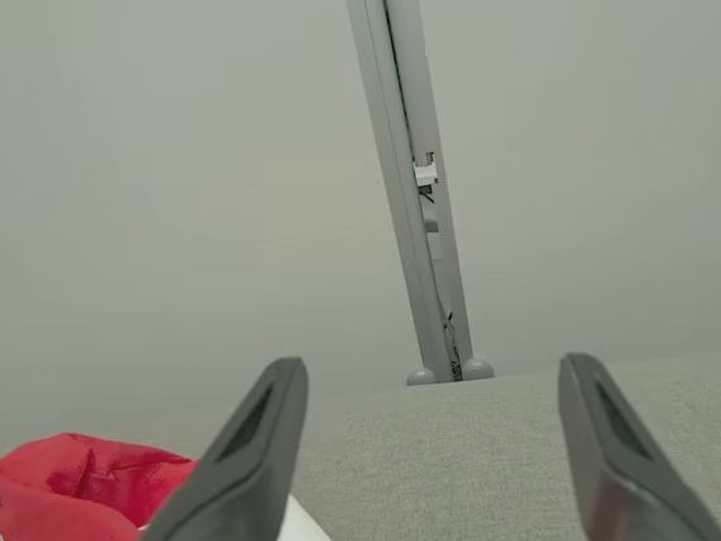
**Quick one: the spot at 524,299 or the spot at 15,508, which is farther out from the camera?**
The spot at 524,299.

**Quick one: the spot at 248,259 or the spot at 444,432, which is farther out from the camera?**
The spot at 248,259.

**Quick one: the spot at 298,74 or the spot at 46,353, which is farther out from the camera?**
The spot at 46,353.

